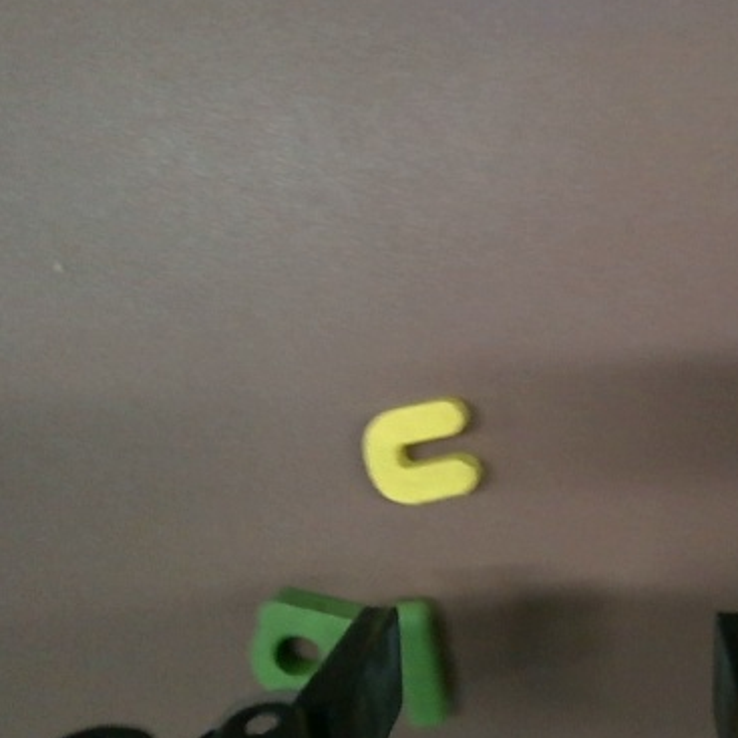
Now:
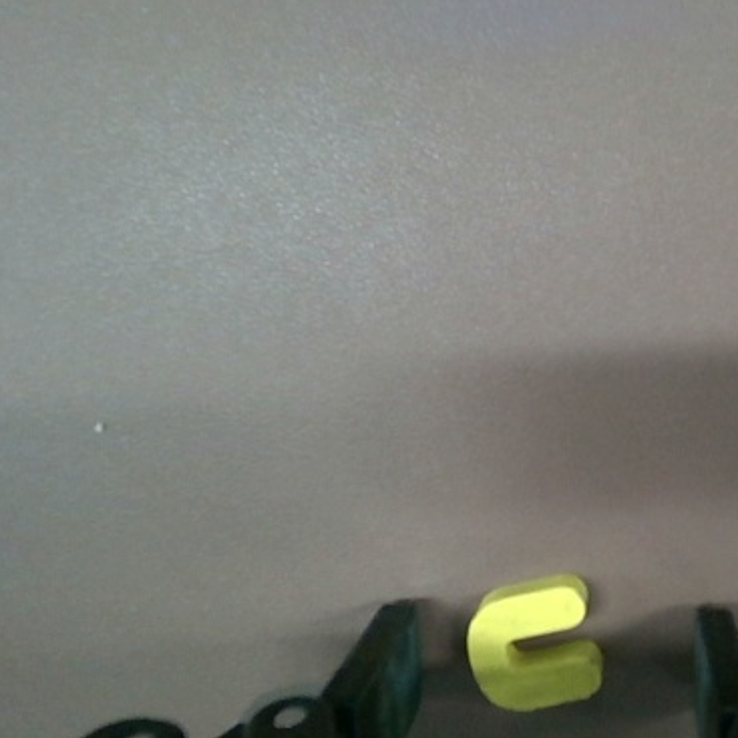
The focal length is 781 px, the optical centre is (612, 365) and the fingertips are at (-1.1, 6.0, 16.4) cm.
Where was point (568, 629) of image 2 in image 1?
[447, 436]
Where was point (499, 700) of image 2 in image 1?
[390, 493]
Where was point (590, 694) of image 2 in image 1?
[467, 490]
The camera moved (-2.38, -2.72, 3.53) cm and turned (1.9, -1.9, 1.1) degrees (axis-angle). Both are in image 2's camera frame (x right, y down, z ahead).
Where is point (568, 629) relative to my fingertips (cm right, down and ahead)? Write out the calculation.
In image 1: (447, 436)
Lens distortion: small
Corrected for the turn = (447, 436) rotated by (-1.9, 1.9, -1.1) degrees = (475, 465)
Shift in y = 465 - 629 = -164 px
Pixels from centre = 465 - 365 = 100 px
Depth = (focal length * move down - pixels from centre * move ahead) / shift = (781 * (-2.72) - 100 * 3.53) / (-164) = (-2124.32 - 353) / (-164) = -2477.32 / (-164) = 15.1 cm
Right of the camera = (x - centre x) * depth / focal length = (568 - 612) * 15.1 / 781 = -0.9 cm
Down from the camera = (y - centre y) * depth / focal length = (629 - 365) * 15.1 / 781 = 5.1 cm
From the fingertips = (right, down, depth) - fingertips = (-0.9, 5.1, 15.1) - (-1.1, 6.0, 16.4) = (0.2, -0.9, -1.3) cm
Between the fingers? yes
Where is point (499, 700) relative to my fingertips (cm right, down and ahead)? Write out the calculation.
In image 1: (390, 493)
Lens distortion: small
Corrected for the turn = (390, 493) rotated by (-1.9, 1.9, -1.1) degrees = (419, 522)
Shift in y = 522 - 700 = -178 px
Pixels from centre = 522 - 365 = 157 px
Depth = (focal length * move down - pixels from centre * move ahead) / shift = (781 * (-2.72) - 157 * 3.53) / (-178) = (-2124.32 - 554.21) / (-178) = -2678.53 / (-178) = 15.0 cm
Right of the camera = (x - centre x) * depth / focal length = (499 - 612) * 15.0 / 781 = -2.2 cm
Down from the camera = (y - centre y) * depth / focal length = (700 - 365) * 15.0 / 781 = 6.4 cm
From the fingertips = (right, down, depth) - fingertips = (-2.2, 6.4, 15.0) - (-1.1, 6.0, 16.4) = (-1.1, 0.4, -1.4) cm
Between the fingers? yes
